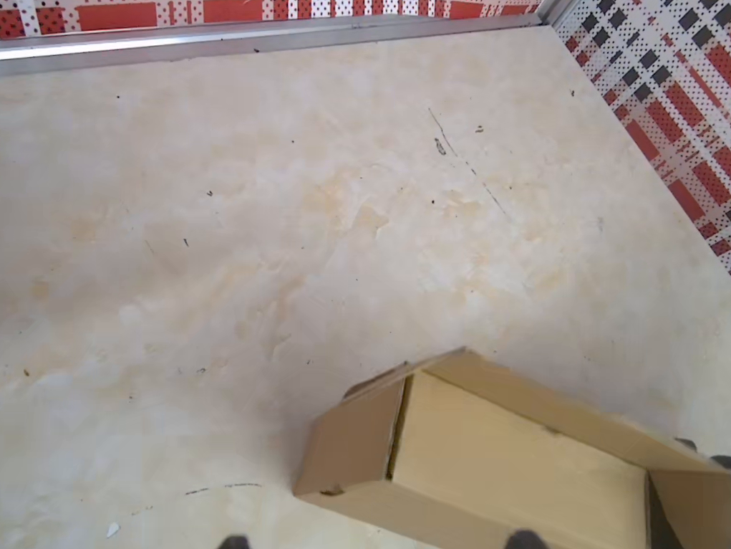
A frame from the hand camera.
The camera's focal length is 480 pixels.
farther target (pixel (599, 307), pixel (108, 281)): pixel (599, 307)
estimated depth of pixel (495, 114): 24.1 inches
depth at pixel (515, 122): 24.5 inches
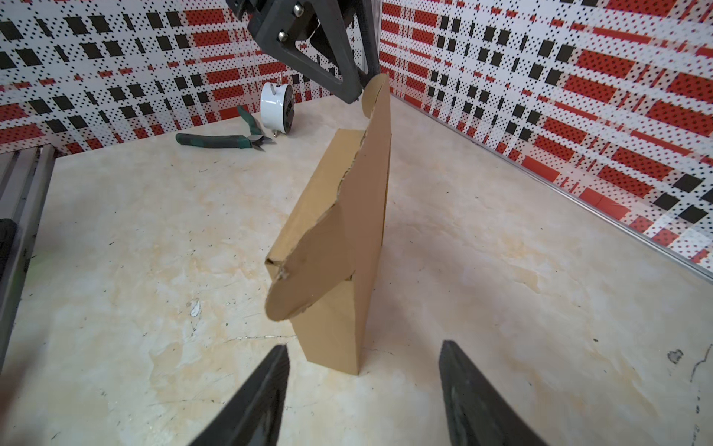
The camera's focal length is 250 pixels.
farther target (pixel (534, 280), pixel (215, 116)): pixel (215, 116)
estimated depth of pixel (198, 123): 23.2 inches
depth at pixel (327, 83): 7.7 inches
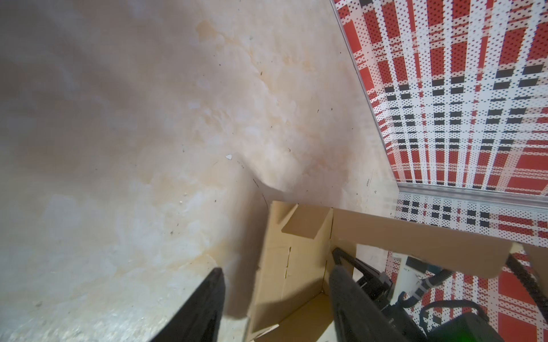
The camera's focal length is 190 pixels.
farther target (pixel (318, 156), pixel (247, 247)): pixel (318, 156)
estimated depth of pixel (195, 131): 7.0 inches
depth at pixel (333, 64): 13.9 inches
